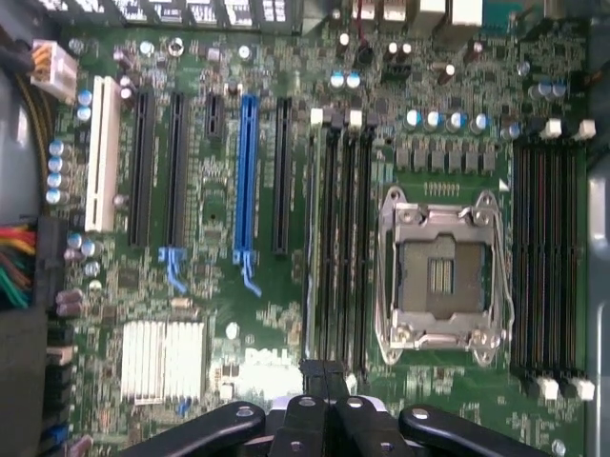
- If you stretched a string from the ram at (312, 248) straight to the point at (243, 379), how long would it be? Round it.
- 3 inches
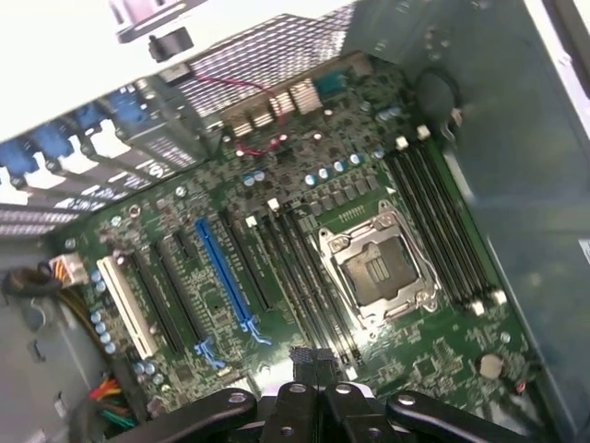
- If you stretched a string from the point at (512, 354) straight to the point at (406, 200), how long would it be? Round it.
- 6 inches
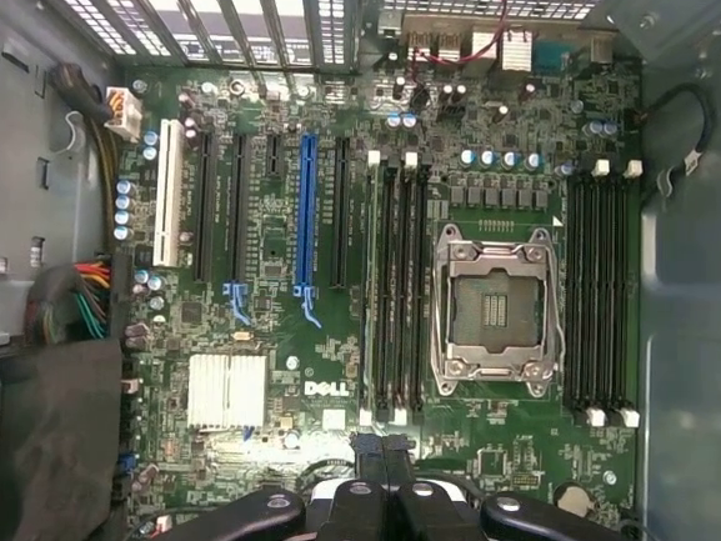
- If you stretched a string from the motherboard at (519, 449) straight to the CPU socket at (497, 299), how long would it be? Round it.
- 4 inches
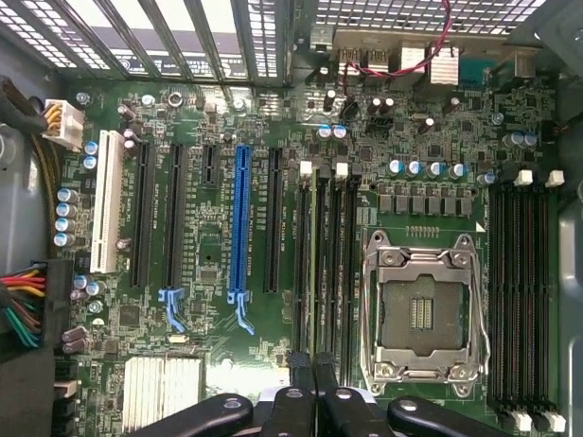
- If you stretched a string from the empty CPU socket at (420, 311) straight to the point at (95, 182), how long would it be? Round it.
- 9 inches
